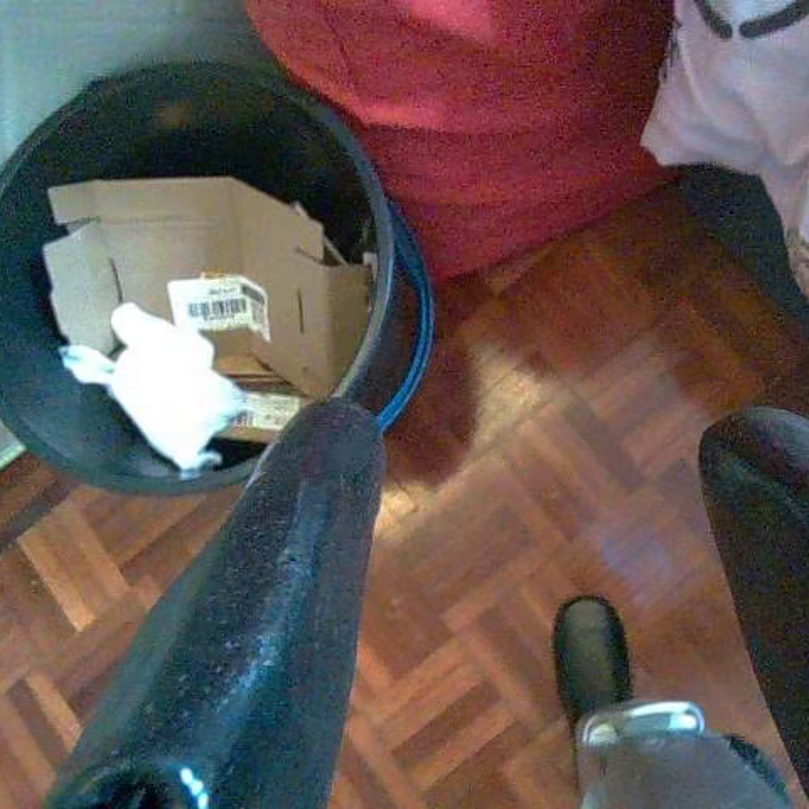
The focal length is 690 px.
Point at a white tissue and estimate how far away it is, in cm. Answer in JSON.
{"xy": [179, 403], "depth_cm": 53.0}
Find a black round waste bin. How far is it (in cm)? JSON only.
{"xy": [172, 118], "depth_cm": 50.0}
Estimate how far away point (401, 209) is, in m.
0.56
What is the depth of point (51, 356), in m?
0.51
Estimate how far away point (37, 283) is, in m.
0.51
